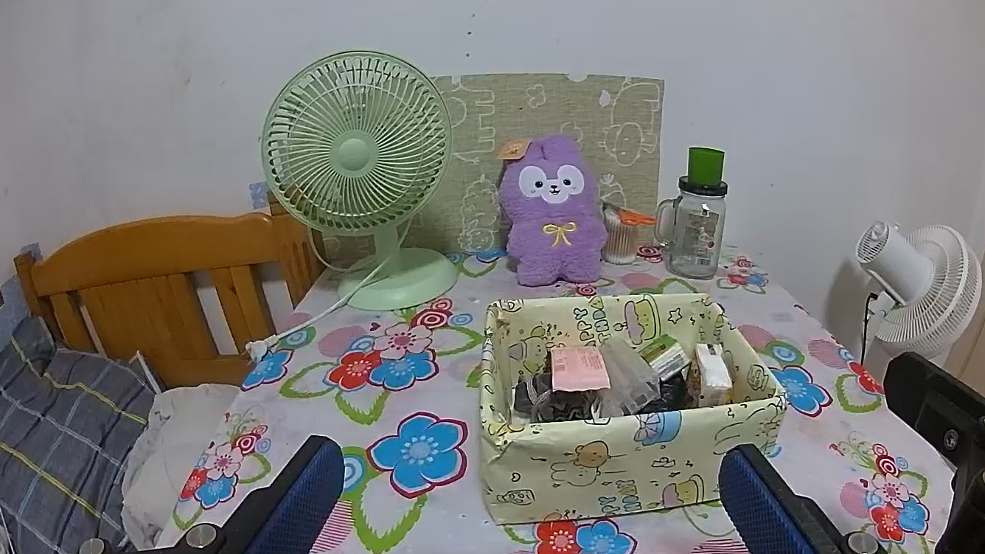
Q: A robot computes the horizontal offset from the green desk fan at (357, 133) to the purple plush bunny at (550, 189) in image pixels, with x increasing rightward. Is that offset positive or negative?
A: positive
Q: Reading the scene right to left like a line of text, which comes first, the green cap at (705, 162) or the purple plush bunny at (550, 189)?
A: the green cap
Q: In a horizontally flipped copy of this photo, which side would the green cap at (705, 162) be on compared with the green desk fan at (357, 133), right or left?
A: left
